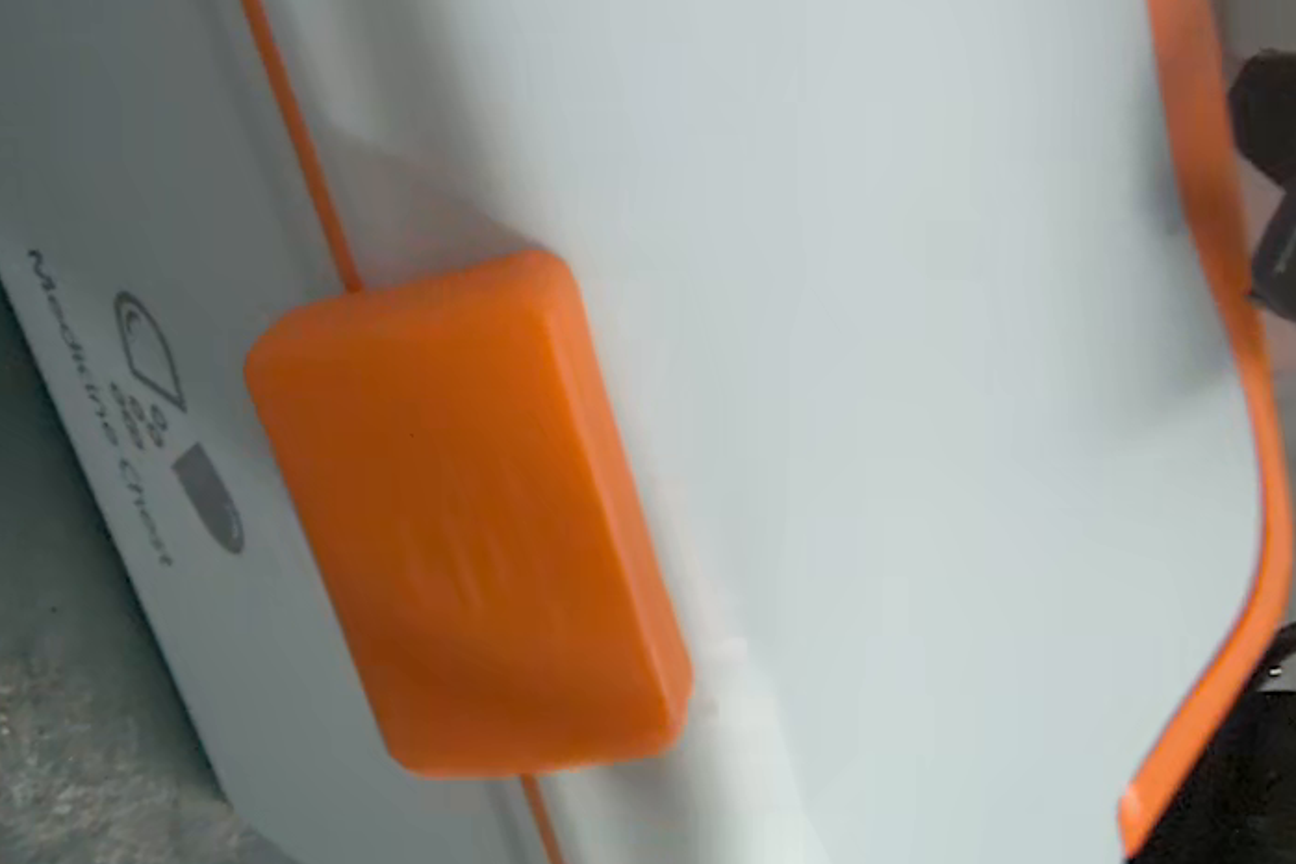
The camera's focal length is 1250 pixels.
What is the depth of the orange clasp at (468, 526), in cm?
12.5
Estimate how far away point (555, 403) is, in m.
0.116
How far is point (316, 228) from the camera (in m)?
0.126
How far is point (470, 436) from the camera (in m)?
0.121
